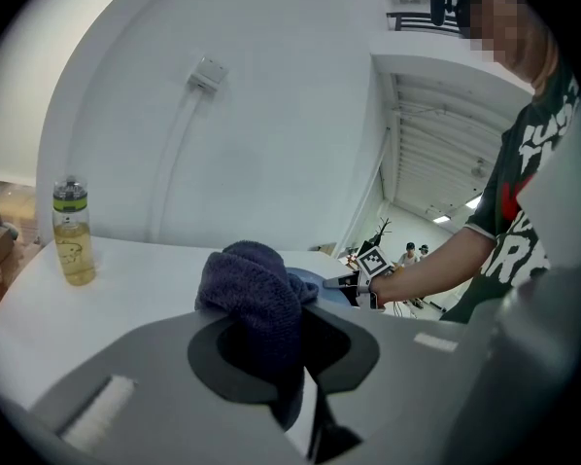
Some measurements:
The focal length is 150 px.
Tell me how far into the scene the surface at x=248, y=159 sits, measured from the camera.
approximately 47.7 cm
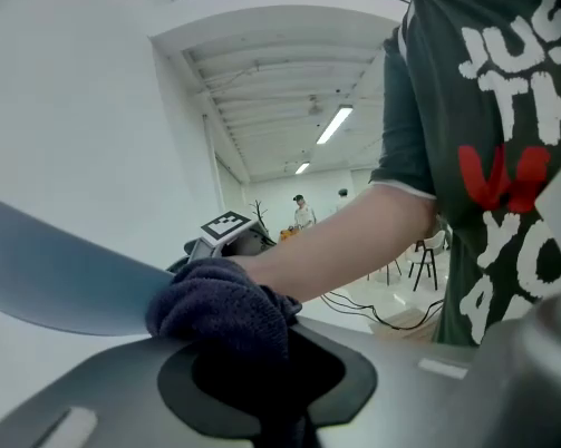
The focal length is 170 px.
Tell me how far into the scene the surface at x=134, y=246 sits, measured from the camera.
approximately 46.8 cm
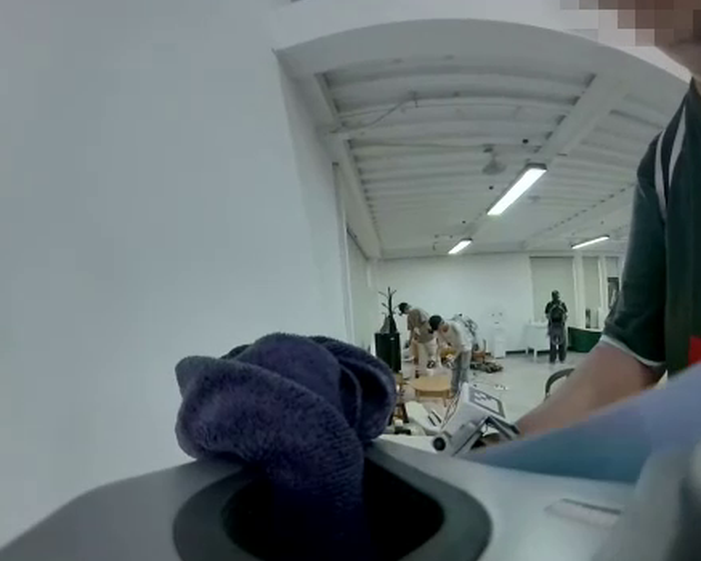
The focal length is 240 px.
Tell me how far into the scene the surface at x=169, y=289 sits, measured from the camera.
approximately 35.9 cm
